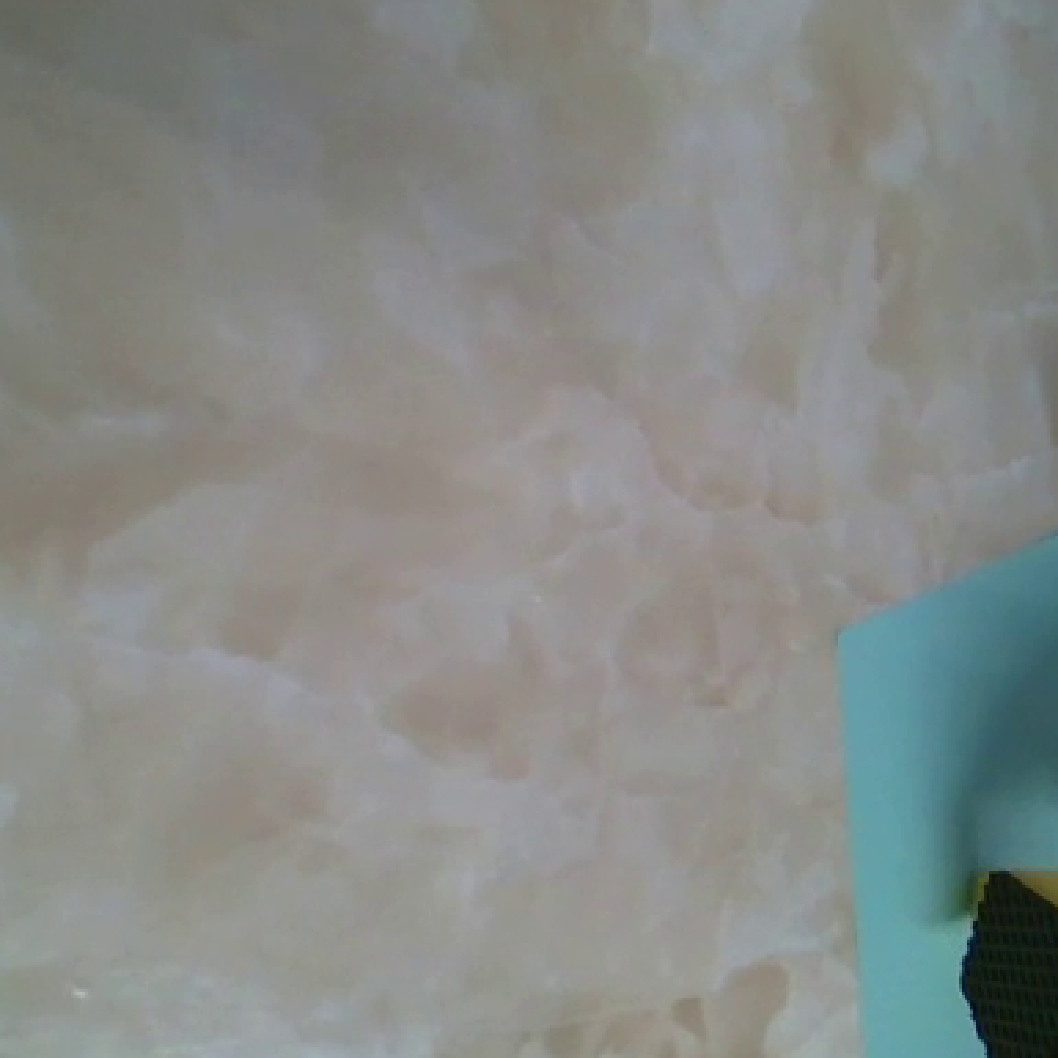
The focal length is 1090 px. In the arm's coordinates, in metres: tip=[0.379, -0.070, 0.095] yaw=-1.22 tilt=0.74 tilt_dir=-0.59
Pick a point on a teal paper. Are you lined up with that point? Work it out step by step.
Teal paper: pixel (1034, 685)
Spot straight below the gripper: (118, 732)
Gap right in the picture ≈ 0.267 m
Gap up in the picture ≈ -0.022 m, after correcting for the viewing angle (in raw pixels, the point is above the landing spot)
Picture right, in the arm's axes = (cos(yaw), sin(yaw)) = (cos(-1.22), sin(-1.22)) = (0.344, -0.939)
Picture up, in the arm's axes = (-sin(yaw), cos(yaw)) = (0.939, 0.344)
Move = gap right × picture right + gap up × picture up = 0.267 × (0.344, -0.939) + (-0.022) × (0.939, 0.344) = (0.071, -0.258) m
Target = tip + move = (0.379, -0.070) + (0.071, -0.258) = (0.450, -0.328) m
Distance to move = √(0.071² + (-0.258)²) = 0.268 m
Lined up (within 0.02 m)? 0.268 ≥ 0.02, so no
